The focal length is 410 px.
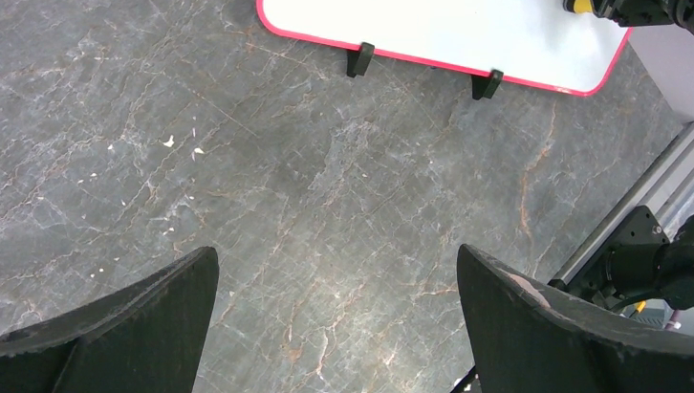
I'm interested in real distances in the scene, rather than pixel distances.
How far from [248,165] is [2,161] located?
0.187 meters

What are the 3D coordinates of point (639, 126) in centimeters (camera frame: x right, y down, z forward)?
(40.5, -9.7, 57.6)

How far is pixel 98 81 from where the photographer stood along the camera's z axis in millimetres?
345

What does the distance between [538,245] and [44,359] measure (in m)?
0.496

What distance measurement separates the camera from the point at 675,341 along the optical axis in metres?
0.065

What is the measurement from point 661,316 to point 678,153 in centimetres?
23.5

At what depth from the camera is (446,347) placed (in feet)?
1.363

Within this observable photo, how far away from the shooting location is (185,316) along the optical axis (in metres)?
0.115

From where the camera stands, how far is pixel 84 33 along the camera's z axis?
0.348m

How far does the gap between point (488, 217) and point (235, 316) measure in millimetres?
287

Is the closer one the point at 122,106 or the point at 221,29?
the point at 122,106

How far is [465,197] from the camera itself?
45.3cm

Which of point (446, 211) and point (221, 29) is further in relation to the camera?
point (446, 211)

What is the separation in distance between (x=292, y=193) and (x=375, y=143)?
0.102m

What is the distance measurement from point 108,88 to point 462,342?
1.341ft

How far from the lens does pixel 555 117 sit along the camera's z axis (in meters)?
0.521

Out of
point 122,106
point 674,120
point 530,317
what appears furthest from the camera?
point 674,120

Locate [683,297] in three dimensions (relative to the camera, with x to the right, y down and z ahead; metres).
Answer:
(0.333, 0.100, 0.408)

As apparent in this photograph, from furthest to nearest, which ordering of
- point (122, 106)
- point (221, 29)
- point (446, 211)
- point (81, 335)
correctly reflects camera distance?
point (446, 211) > point (221, 29) > point (122, 106) > point (81, 335)

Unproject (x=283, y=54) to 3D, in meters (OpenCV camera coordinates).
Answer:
(-0.063, -0.139, 0.407)

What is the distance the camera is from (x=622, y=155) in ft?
1.815

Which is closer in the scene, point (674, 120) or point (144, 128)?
point (144, 128)

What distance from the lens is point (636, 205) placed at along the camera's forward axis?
54.3cm
